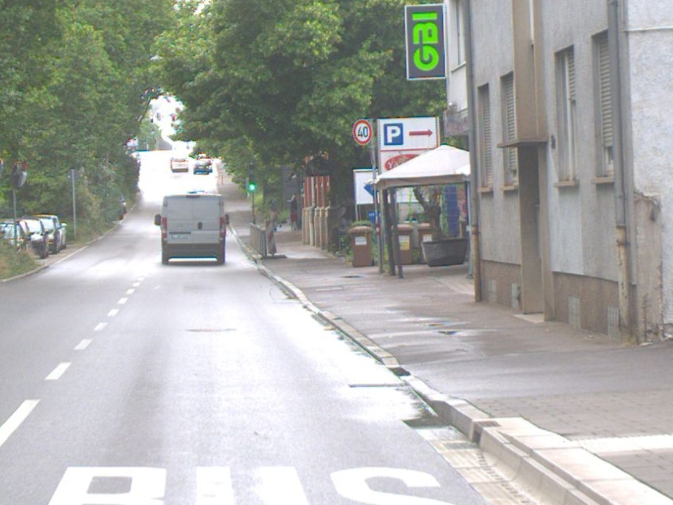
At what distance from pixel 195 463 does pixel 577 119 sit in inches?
676

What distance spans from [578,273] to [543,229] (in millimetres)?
3239

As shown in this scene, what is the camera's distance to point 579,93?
33748mm

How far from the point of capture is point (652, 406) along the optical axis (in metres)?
19.4

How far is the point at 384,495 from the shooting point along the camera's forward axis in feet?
50.1

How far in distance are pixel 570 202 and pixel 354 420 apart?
1442 centimetres

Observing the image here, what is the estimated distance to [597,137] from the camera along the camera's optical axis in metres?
32.9

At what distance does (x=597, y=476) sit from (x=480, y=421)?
5.61 metres

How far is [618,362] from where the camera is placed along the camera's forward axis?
2527cm

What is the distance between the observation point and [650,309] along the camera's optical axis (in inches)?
1113

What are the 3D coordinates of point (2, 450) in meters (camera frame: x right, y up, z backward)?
(-2.14, -1.26, -17.84)

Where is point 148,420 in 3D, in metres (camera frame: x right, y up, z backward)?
(-1.37, -1.22, -20.27)

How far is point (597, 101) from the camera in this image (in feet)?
108

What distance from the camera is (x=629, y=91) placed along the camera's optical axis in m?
30.4

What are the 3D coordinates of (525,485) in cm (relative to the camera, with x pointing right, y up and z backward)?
(107, -132, -1585)

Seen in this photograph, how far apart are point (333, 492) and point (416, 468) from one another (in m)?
1.78

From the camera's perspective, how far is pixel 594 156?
3326 cm

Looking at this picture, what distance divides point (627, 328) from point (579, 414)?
38.1ft
